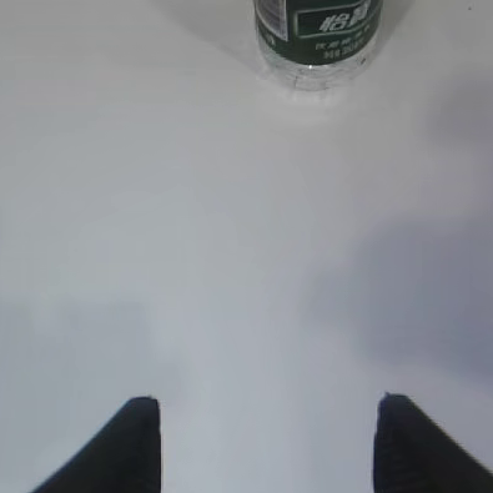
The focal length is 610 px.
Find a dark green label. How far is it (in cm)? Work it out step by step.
Position in the image: (312, 31)
Endpoints: (260, 32), (375, 32)
Apparent size = 375 - 260 = 115 px
Real size: about 5.3 cm
Distance from the camera = focal length * real size / apparent size = 610 * 5.3 / 115 = 28.1 cm
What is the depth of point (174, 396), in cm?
28.5
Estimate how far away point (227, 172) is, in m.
0.310
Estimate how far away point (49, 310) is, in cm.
29.9
